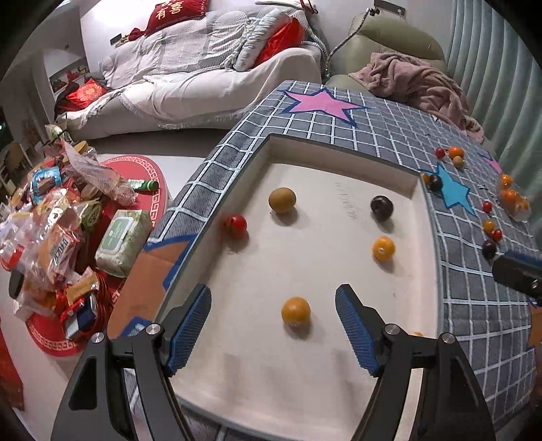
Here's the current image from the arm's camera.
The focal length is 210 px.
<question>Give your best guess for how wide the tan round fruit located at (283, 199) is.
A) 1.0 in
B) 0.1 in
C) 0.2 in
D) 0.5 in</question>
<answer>A</answer>
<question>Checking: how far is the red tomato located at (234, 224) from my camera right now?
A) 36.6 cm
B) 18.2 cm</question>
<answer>B</answer>
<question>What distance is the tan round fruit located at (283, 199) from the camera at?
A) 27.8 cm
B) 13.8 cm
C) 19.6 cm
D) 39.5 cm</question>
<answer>C</answer>
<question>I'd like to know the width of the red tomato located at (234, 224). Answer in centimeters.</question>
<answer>2.1 cm</answer>
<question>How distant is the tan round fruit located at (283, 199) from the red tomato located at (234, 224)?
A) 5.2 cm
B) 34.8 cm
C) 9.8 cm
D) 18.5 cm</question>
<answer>A</answer>
